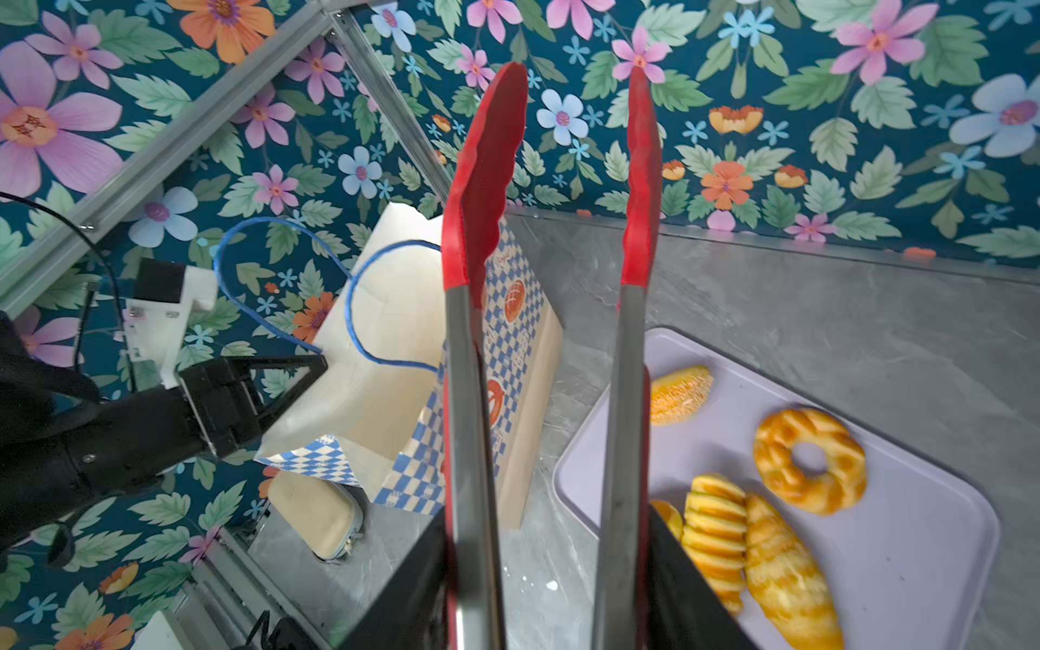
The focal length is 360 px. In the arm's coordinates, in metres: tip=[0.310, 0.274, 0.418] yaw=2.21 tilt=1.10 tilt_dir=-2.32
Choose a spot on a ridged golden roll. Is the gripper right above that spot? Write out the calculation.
Ridged golden roll: pixel (788, 587)
Going straight down, the gripper lands at: (540, 521)
Error right in the picture: about 0.117 m
Error up in the picture: about -0.018 m
Picture right, in the arm's axes = (cos(yaw), sin(yaw)) = (cos(2.21), sin(2.21)) = (-0.597, 0.803)
Picture up, in the arm's axes = (-sin(yaw), cos(yaw)) = (-0.803, -0.597)
Move = error right * picture right + error up * picture up = 0.117 * (-0.597, 0.803) + (-0.018) * (-0.803, -0.597) = (-0.055, 0.105) m
Goal = tip + move = (0.310, 0.274) + (-0.055, 0.105) = (0.255, 0.379) m
Distance to move = sqrt((-0.055)^2 + 0.105^2) = 0.119 m
Lined up (within 0.02 m)? 0.119 >= 0.02, so no
